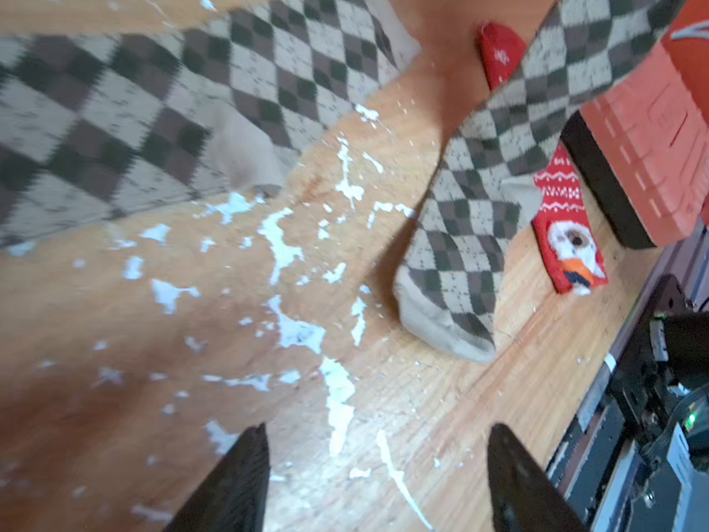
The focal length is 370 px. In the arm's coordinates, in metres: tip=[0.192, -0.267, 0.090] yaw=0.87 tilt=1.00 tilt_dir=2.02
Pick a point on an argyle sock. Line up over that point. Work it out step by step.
Argyle sock: pixel (615, 10)
Going straight down, the gripper lands at: (276, 429)
Error right in the image ≈ 0.121 m
Error up in the image ≈ 0.184 m
Image right, in the arm's axes = (cos(yaw), sin(yaw)) = (cos(0.87), sin(0.87)) = (0.645, 0.764)
Image up, in the arm's axes = (-sin(yaw), cos(yaw)) = (-0.764, 0.645)
Move = error right * image right + error up * image up = 0.121 * (0.645, 0.764) + 0.184 * (-0.764, 0.645) = (-0.063, 0.211) m
Target = tip + move = (0.192, -0.267) + (-0.063, 0.211) = (0.129, -0.056) m
Length of the move = sqrt((-0.063)^2 + 0.211^2) = 0.220 m
Lined up before the move (within 0.02 m)? 0.220 >= 0.02, so no
